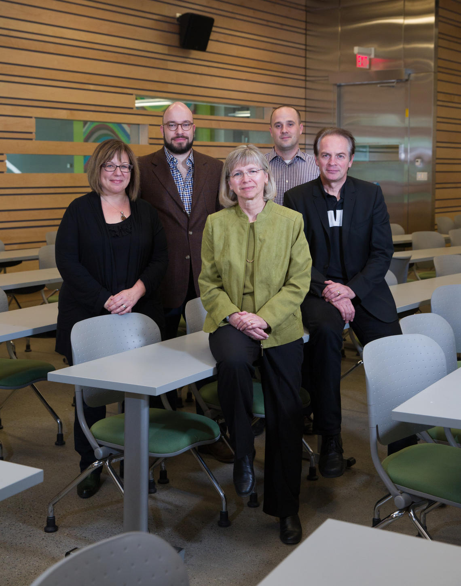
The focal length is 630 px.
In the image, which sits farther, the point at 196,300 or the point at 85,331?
the point at 196,300

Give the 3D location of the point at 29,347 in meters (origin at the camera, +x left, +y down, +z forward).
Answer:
(2.03, 0.55, 6.39)

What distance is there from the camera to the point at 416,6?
1041cm

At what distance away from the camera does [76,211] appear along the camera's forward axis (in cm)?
351

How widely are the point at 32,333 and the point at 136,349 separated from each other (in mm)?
836

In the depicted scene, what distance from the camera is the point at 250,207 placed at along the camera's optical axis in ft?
10.1

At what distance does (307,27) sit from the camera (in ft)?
37.8

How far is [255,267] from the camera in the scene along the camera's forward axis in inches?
117

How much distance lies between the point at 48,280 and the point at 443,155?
8759mm

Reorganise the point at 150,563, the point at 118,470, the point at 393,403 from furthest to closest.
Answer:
the point at 118,470
the point at 393,403
the point at 150,563

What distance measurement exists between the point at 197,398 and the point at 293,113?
241 cm

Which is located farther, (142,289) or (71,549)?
(142,289)

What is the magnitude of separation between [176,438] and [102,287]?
1.08m

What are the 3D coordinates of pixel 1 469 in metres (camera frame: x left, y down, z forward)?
(0.61, 0.47, 1.68)

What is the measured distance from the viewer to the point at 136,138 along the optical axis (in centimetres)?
905

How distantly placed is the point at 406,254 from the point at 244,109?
5468mm

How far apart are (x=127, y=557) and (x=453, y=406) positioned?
1.37m

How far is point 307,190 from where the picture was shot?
3740mm

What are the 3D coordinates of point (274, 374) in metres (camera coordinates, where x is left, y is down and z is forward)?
(-0.20, 0.38, 2.94)

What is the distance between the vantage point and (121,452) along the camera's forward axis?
9.52 ft

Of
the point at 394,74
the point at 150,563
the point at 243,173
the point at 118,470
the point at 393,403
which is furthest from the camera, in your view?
the point at 394,74

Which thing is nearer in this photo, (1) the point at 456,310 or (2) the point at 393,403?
(2) the point at 393,403

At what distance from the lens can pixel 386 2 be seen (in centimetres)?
1058
